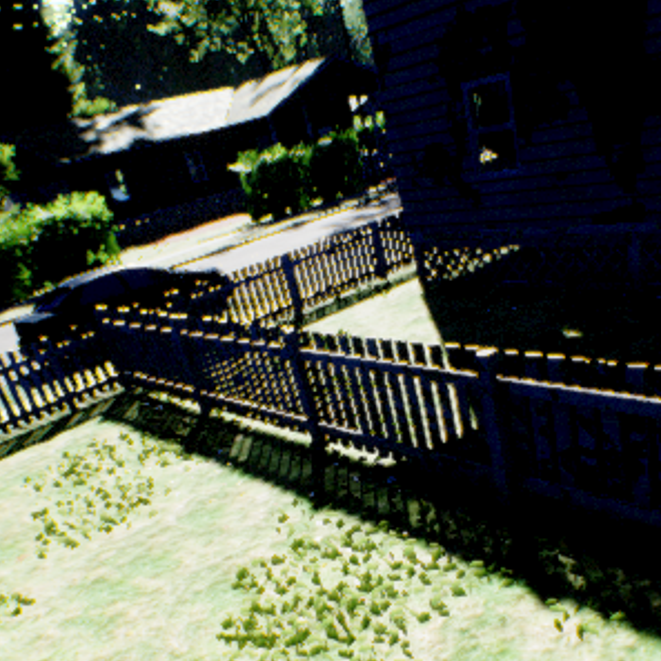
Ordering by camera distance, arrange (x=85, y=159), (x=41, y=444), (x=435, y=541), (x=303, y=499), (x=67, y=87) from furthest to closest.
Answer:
(x=67, y=87) > (x=85, y=159) > (x=41, y=444) > (x=303, y=499) > (x=435, y=541)

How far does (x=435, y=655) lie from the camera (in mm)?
4674

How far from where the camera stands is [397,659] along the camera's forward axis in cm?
465

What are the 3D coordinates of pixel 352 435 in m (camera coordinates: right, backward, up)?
(0.27, -7.99, -1.22)

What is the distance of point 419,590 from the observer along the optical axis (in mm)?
5406

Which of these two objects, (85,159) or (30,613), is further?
(85,159)

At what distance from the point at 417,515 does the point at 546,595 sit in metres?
1.75

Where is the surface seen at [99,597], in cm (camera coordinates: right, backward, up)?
(-218, -655, -255)

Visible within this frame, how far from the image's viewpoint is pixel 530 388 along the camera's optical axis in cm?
571

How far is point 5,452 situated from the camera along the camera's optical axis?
11.4 meters

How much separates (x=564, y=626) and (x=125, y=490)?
593 centimetres

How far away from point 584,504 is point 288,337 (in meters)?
3.88

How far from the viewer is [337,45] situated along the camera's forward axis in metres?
86.0

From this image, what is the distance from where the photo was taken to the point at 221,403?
34.1 ft

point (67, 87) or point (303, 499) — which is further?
point (67, 87)

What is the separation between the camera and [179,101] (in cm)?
4924

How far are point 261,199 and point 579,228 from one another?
23.4 m

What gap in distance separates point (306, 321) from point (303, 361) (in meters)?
6.50

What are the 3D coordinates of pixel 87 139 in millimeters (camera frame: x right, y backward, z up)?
(-12976, -42482, 9838)

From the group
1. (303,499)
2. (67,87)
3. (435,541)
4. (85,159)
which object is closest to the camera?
(435,541)

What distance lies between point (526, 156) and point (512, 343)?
367 cm

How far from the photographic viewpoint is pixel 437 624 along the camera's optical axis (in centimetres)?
499

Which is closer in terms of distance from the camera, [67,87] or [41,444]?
[41,444]
